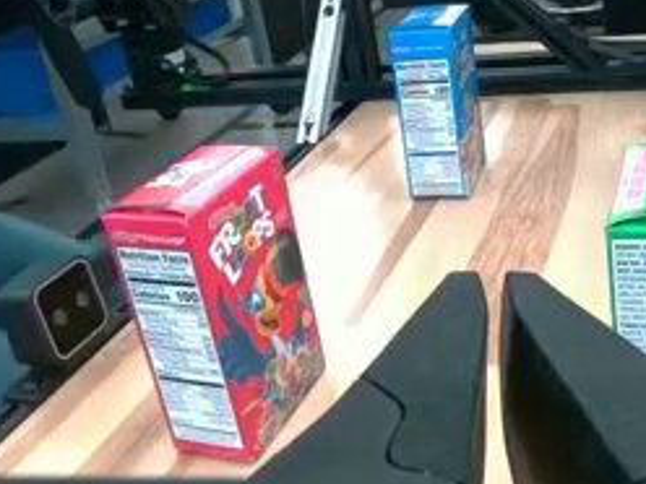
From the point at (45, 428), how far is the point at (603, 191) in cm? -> 35.5 cm
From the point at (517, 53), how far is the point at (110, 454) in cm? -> 55.9 cm
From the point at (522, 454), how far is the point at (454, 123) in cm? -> 47.9 cm
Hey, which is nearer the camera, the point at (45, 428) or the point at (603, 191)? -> The point at (45, 428)
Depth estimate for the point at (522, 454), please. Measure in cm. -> 8.8 cm
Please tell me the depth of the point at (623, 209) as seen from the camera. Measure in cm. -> 25.7 cm
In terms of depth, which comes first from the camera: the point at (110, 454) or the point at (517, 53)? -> The point at (110, 454)
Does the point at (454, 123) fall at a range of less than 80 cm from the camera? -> Yes
